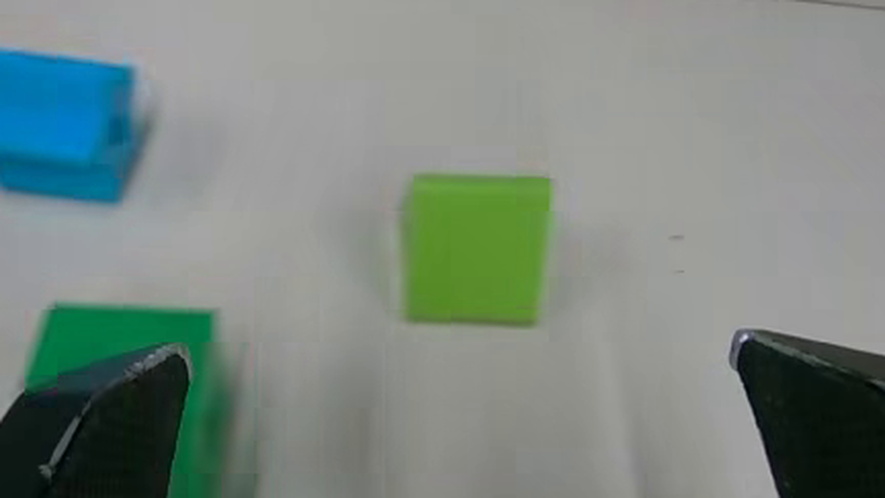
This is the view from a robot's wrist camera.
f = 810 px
the lime block at <478, 246> how wide approx. 3.2 centimetres
